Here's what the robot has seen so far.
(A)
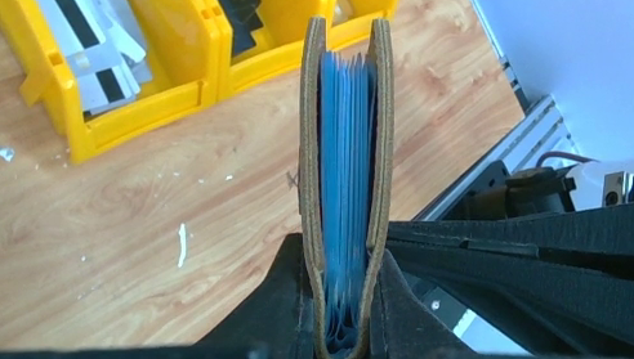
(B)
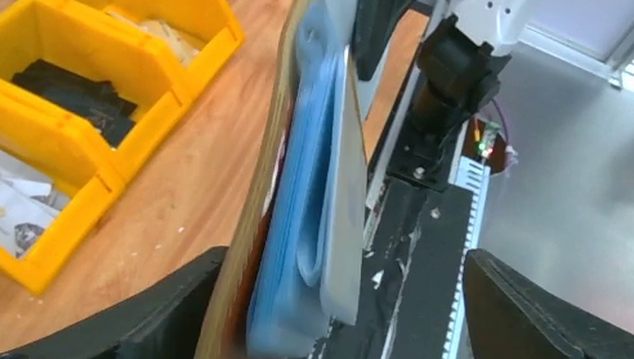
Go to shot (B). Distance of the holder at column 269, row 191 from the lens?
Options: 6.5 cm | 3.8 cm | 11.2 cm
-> 11.2 cm
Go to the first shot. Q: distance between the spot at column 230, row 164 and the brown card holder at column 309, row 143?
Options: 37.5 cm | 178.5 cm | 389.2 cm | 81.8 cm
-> 37.5 cm
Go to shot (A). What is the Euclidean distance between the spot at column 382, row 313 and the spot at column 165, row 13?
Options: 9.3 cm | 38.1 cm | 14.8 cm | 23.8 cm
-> 38.1 cm
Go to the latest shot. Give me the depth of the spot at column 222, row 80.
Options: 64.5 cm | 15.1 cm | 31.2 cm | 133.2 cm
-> 64.5 cm
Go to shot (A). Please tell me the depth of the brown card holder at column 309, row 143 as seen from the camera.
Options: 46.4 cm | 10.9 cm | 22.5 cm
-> 10.9 cm
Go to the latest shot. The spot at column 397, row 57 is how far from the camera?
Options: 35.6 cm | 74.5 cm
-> 74.5 cm
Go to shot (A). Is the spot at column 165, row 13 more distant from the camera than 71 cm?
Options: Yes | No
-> No
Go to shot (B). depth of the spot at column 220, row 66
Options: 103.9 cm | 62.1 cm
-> 62.1 cm
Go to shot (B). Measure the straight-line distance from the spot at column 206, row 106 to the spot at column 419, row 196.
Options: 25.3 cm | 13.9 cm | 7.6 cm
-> 25.3 cm
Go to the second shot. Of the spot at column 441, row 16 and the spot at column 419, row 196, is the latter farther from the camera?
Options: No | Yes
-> No
